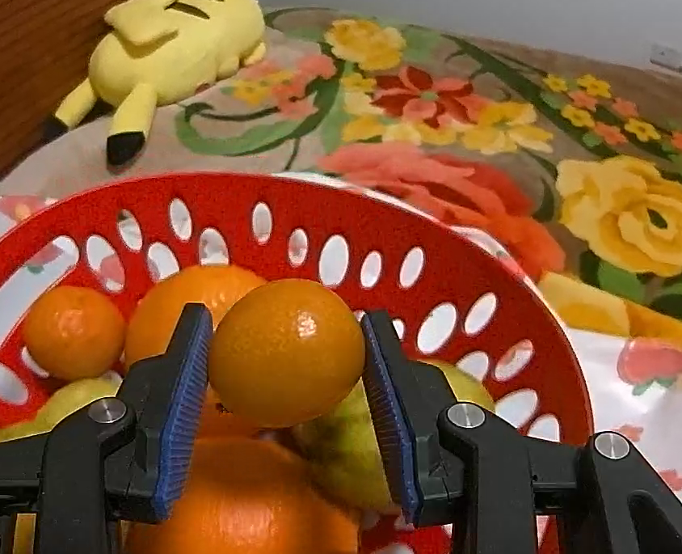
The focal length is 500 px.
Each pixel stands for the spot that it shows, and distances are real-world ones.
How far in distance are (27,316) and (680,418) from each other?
1.522 feet

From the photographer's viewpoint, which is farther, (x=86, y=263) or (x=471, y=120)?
(x=471, y=120)

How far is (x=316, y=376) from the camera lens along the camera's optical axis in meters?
0.107

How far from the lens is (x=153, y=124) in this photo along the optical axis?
2.601ft

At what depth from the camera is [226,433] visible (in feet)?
0.615

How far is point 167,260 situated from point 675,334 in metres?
0.612

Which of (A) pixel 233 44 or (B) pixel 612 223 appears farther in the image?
(A) pixel 233 44

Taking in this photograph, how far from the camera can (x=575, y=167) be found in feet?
2.588

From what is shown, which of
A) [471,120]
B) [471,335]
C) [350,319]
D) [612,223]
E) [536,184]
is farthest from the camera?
[471,120]

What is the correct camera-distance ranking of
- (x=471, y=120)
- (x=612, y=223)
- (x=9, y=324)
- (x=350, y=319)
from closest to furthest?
(x=350, y=319)
(x=9, y=324)
(x=612, y=223)
(x=471, y=120)

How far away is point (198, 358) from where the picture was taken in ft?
0.341

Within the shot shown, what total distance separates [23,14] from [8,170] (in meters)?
0.286

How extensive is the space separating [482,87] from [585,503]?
1.002 m

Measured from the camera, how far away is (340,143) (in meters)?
0.843

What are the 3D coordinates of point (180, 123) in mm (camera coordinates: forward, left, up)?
(810, 280, 265)

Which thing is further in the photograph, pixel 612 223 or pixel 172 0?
pixel 172 0

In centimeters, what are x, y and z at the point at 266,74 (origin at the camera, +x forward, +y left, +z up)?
(94.3, 14.8, 40.7)

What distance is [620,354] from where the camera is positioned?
0.429 m

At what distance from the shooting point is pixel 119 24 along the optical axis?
2.468ft

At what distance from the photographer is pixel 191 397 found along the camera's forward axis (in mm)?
95

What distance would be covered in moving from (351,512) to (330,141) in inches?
29.63

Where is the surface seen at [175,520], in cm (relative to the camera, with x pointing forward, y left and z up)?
(14.4, 5.1, -8.2)

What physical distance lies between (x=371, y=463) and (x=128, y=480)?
9.3 cm
